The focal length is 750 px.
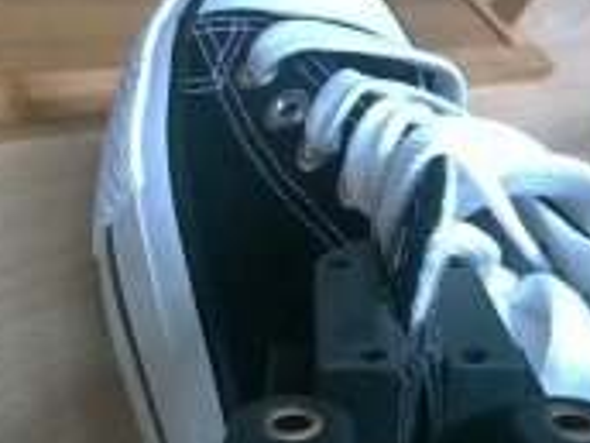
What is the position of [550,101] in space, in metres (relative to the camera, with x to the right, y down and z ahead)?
(0.149, -0.069, 0.435)

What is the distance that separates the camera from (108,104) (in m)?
0.27

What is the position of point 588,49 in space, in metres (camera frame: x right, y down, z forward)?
(0.201, -0.117, 0.513)

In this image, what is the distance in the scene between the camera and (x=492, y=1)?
1.491 ft

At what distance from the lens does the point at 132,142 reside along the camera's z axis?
0.514 feet

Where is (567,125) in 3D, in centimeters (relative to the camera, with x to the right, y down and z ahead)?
(15.6, -5.4, 42.5)

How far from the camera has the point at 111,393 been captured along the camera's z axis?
0.20m

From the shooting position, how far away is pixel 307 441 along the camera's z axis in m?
0.07

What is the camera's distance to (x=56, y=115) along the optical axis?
0.26 meters

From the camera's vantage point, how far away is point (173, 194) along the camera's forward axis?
146 mm

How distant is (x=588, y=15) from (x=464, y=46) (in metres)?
0.19

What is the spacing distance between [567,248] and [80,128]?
0.18 metres

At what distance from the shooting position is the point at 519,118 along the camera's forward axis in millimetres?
404

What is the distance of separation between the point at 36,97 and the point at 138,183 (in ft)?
0.41

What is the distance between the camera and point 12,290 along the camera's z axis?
21.4 centimetres
